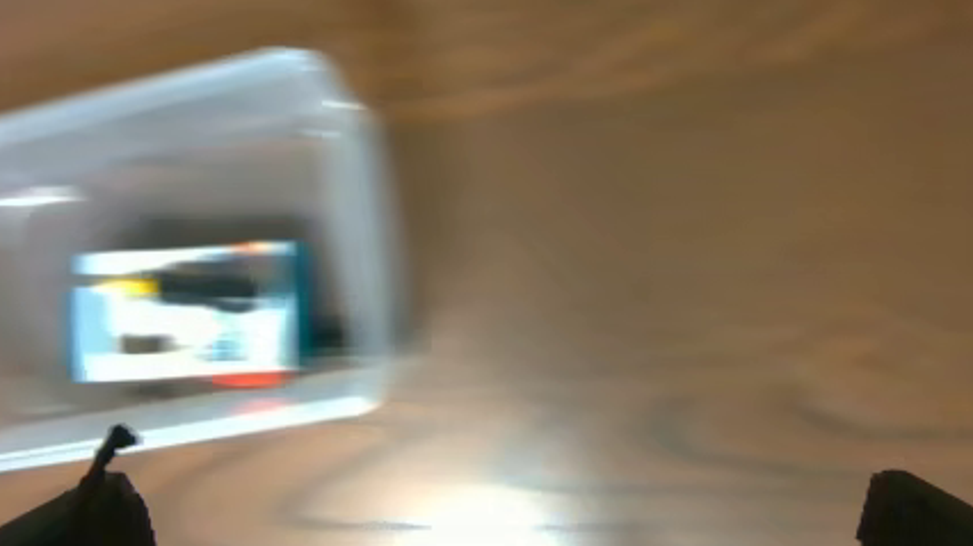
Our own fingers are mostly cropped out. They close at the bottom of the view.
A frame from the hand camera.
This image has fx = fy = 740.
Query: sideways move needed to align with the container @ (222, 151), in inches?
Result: left: 7
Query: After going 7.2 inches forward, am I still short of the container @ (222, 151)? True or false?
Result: true
